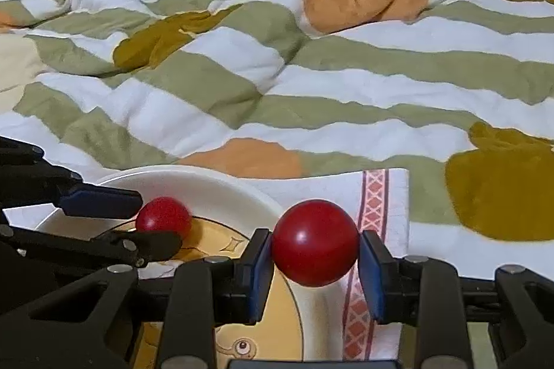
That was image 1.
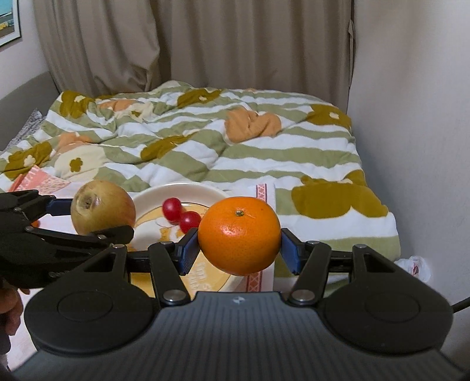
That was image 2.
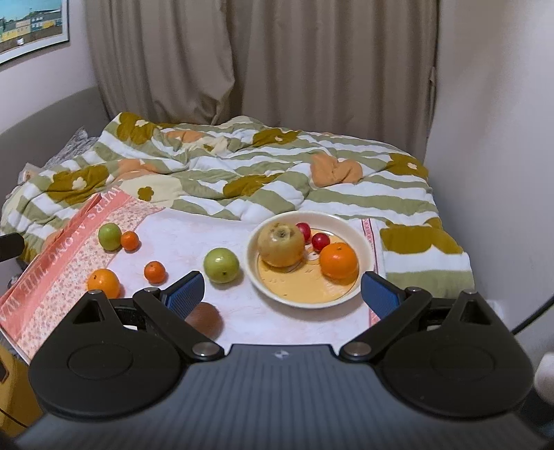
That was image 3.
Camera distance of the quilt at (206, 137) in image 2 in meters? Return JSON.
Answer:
{"value_m": 0.726}
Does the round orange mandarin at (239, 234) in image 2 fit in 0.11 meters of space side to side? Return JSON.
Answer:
{"value": true}
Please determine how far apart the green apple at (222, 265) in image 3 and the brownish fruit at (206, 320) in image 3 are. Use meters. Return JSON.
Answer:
{"value_m": 0.087}
